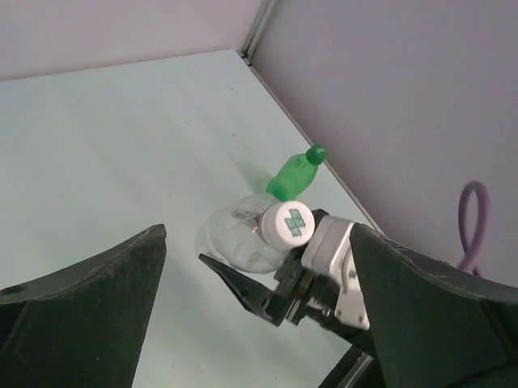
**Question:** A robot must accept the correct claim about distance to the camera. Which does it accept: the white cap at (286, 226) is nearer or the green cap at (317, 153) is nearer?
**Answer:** the white cap is nearer

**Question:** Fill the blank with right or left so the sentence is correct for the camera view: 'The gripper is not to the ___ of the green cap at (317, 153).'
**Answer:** right

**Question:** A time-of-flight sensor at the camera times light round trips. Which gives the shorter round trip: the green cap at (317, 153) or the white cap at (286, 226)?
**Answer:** the white cap

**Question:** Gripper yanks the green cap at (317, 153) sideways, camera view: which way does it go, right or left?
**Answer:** left

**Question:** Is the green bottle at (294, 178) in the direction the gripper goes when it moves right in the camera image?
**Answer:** yes

